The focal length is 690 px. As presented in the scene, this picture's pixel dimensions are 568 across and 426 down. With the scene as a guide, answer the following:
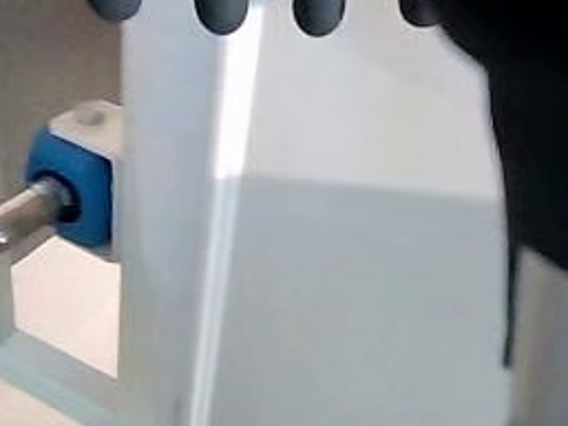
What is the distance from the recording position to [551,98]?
0.057 meters

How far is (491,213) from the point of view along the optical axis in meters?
0.178

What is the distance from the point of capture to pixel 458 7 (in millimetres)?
63

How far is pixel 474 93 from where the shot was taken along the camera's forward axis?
17.0 cm

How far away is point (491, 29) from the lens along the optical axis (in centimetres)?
6.0

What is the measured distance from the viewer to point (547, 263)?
2.58 inches
